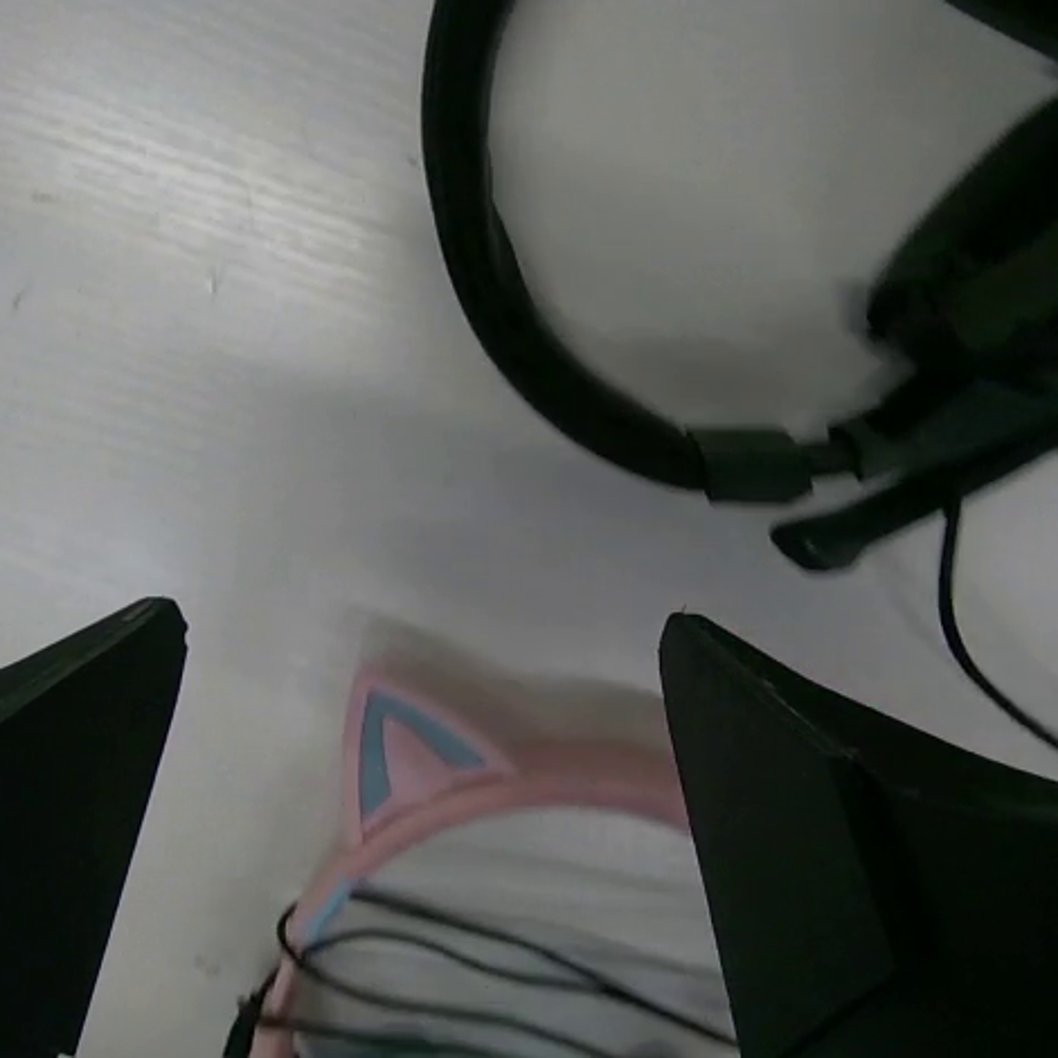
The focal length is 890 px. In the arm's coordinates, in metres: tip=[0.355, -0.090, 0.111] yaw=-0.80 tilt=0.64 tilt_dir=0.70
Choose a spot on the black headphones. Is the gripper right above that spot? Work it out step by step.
Black headphones: pixel (1025, 298)
Going straight down, the gripper lands at: (414, 502)
Error right in the image ~ 0.122 m
Error up in the image ~ 0.054 m
Image right, in the arm's axes = (cos(yaw), sin(yaw)) = (cos(-0.80), sin(-0.80)) = (0.697, -0.717)
Image up, in the arm's axes = (-sin(yaw), cos(yaw)) = (0.717, 0.697)
Move = error right * image right + error up * image up = 0.122 * (0.697, -0.717) + 0.054 * (0.717, 0.697) = (0.124, -0.050) m
Target = tip + move = (0.355, -0.090) + (0.124, -0.050) = (0.479, -0.140) m
Length of the move = sqrt(0.124**2 + (-0.050)**2) = 0.134 m
Lined up (within 0.02 m)? 0.134 >= 0.02, so no
